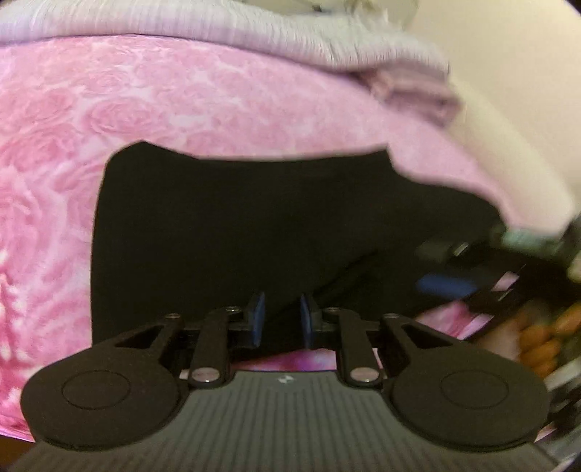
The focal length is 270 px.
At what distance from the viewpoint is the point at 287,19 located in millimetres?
667

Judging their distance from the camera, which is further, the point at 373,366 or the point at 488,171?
the point at 488,171

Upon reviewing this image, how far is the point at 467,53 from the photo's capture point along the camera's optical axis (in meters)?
0.897

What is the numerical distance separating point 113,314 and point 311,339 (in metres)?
0.120

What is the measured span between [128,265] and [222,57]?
0.563 metres

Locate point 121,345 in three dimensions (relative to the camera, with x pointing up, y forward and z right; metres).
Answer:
(-0.036, 0.070, -0.053)

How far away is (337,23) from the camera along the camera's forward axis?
2.336ft

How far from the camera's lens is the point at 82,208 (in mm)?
180

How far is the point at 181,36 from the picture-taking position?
1.681 feet

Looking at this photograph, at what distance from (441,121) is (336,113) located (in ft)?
2.092

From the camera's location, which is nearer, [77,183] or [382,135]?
[77,183]

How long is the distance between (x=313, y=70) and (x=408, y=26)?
108.9cm

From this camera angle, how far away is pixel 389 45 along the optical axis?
0.664 m

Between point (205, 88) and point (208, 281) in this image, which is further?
point (205, 88)

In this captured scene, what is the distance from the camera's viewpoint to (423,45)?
27.10 inches

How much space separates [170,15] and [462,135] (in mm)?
1086

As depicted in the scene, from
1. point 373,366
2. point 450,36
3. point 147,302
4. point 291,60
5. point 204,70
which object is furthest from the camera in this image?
point 450,36

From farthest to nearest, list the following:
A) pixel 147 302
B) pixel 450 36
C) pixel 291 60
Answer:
pixel 450 36 > pixel 291 60 > pixel 147 302

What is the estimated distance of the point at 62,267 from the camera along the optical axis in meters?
0.144

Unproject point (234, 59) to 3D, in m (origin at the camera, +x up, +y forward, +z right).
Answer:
(0.409, 0.530, -0.118)

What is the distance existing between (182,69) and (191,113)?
17.4 cm

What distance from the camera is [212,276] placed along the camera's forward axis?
0.176m

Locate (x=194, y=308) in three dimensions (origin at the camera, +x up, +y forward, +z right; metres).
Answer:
(-0.046, 0.158, -0.056)
